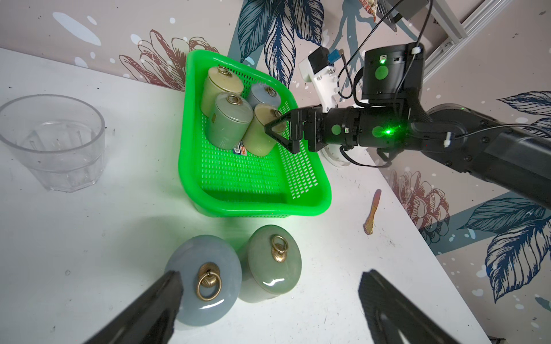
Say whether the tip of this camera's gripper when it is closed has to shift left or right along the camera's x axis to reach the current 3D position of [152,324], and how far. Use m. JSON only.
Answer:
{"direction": "left", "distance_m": 0.045}

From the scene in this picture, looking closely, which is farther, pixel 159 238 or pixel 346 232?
pixel 346 232

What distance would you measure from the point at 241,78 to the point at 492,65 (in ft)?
2.385

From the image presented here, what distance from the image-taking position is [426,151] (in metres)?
0.231

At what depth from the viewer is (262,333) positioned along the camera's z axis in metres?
0.269

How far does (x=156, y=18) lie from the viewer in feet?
1.277

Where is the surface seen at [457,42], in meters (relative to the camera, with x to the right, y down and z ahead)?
(0.587, -0.372, 0.610)

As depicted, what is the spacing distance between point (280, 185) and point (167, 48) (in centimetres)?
38.5

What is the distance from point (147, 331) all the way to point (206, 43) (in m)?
0.517

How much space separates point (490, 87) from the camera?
1.849ft

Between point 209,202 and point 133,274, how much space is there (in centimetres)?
12.8

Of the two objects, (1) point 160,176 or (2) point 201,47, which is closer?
(1) point 160,176

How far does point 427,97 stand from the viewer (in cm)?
69.4

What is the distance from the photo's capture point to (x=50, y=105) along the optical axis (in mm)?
227

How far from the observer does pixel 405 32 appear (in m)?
0.605

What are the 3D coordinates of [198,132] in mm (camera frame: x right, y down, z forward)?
(-157, -71, 414)

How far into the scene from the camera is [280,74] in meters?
0.582

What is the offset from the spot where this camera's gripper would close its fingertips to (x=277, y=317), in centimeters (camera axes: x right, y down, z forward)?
(0.7, 15.9, 19.4)

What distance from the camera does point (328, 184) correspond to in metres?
0.370

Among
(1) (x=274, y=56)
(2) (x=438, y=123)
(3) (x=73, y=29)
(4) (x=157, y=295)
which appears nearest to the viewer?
(4) (x=157, y=295)

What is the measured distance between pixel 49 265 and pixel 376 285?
319mm

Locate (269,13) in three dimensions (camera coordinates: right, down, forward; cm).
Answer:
(-0.6, -33.8, 45.1)

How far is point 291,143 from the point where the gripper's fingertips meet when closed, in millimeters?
232

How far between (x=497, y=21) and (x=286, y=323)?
0.921m

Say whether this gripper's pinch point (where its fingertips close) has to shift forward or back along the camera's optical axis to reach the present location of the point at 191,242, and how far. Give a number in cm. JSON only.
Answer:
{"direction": "forward", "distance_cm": 11.2}

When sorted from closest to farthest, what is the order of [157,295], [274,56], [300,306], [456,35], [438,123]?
[157,295]
[438,123]
[300,306]
[274,56]
[456,35]
